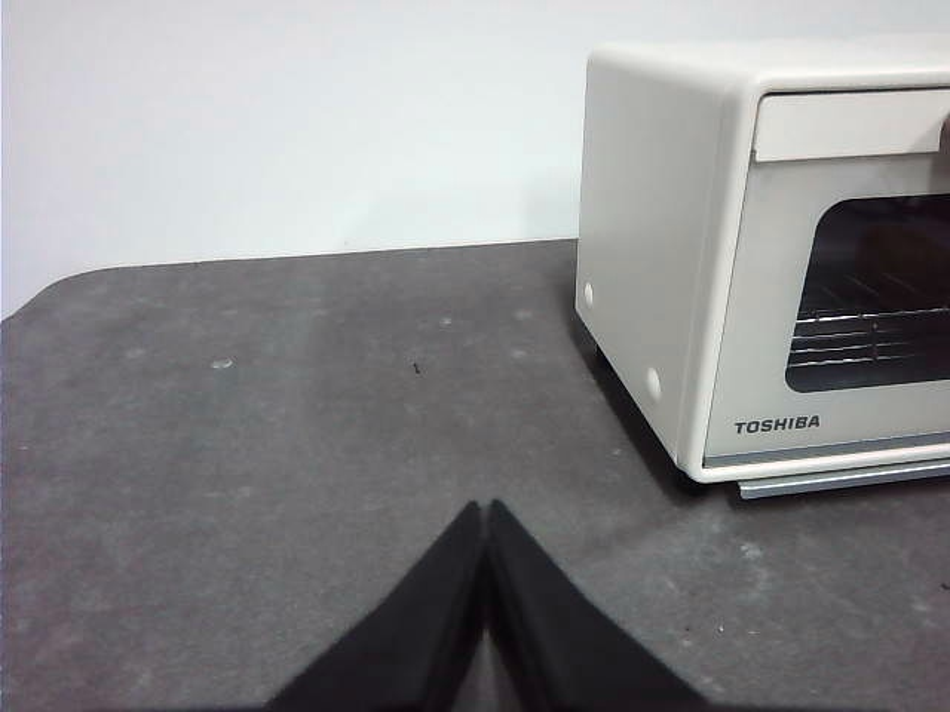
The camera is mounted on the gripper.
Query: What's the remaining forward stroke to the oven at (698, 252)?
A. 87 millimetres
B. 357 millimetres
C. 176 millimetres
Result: C. 176 millimetres
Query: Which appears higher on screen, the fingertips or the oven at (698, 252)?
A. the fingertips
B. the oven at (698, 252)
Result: B. the oven at (698, 252)
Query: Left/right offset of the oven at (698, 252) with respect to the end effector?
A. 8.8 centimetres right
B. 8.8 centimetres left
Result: A. 8.8 centimetres right
